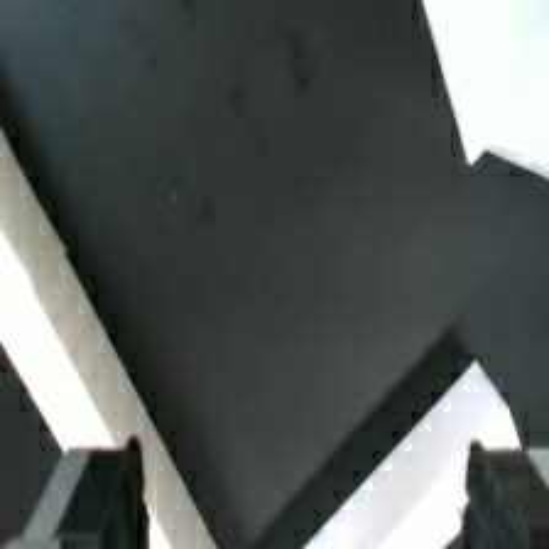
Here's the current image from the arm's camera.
the point at (15, 23) camera range = 17 cm
camera-nearest of the point at (292, 287) and the point at (52, 336) = the point at (52, 336)
depth to the point at (452, 314) = 21 cm
